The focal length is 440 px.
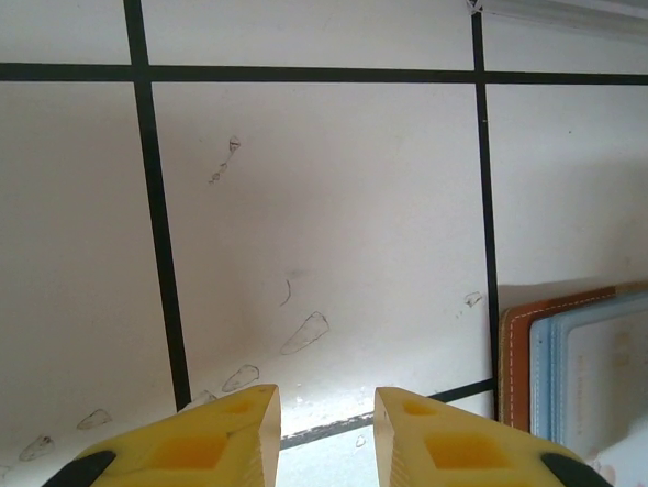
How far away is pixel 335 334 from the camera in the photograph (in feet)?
0.41

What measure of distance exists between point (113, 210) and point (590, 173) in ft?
0.51

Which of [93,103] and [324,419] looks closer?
[93,103]

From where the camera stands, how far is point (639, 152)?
0.16m

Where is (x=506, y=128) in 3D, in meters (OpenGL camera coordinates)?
(0.060, 0.038, -0.142)

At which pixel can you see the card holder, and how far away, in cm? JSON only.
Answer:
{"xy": [515, 356], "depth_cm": 13.9}

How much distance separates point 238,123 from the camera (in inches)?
4.41

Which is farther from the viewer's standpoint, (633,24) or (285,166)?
(633,24)

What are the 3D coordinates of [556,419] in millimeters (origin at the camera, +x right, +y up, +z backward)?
(76, -58, -141)

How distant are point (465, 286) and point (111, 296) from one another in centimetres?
10.3

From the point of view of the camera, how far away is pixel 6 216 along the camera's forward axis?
0.10m

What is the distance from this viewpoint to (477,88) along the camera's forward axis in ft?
0.45

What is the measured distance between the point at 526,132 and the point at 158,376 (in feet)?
0.44

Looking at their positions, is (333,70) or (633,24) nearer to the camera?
(333,70)

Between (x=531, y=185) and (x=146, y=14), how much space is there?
12.5cm

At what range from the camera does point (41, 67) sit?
0.10 meters

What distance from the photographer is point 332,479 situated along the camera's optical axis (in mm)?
126

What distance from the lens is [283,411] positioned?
0.393ft
